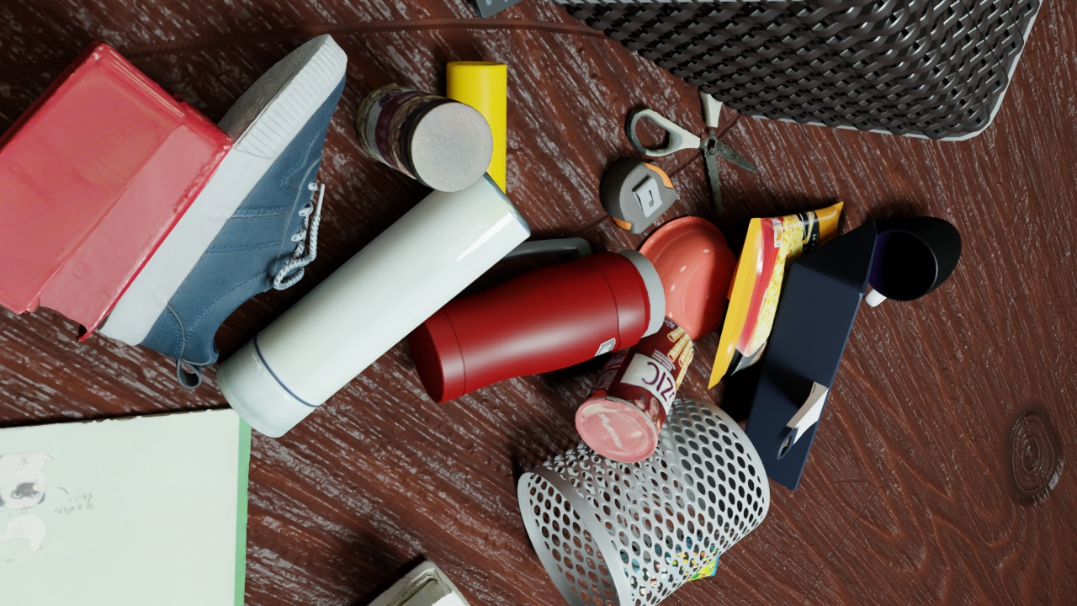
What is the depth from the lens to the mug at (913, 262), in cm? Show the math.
Edges: (871, 260), (959, 260)
True span across the line of sight ≈ 9.9 cm
Apparent span = 959 - 871 = 88 px
Focal length ≈ 770 px
Depth = focal length · true span / apparent span = 770 · 9.9 / 88 = 86.6 cm
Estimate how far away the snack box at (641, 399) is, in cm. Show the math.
Edges: (678, 325), (599, 454)
True span across the line of sight ≈ 13.3 cm
Apparent span = √((678 - 599)² + (454 - 325)²) = 151 px
Depth = focal length · true span / apparent span = 770 · 13.3 / 151 = 67.8 cm
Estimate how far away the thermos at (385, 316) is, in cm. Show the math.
Edges: (235, 411), (505, 194)
True span across the line of sight ≈ 23.9 cm
Apparent span = √((505 - 235)² + (411 - 194)²) = 346 px
Depth = focal length · true span / apparent span = 770 · 23.9 / 346 = 53.2 cm
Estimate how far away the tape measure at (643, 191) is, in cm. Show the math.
Edges: (660, 168), (611, 217)
True span across the line of sight ≈ 6.0 cm
Apparent span = √((660 - 611)² + (217 - 168)²) = 69 px
Depth = focal length · true span / apparent span = 770 · 6.0 / 69 = 67.0 cm
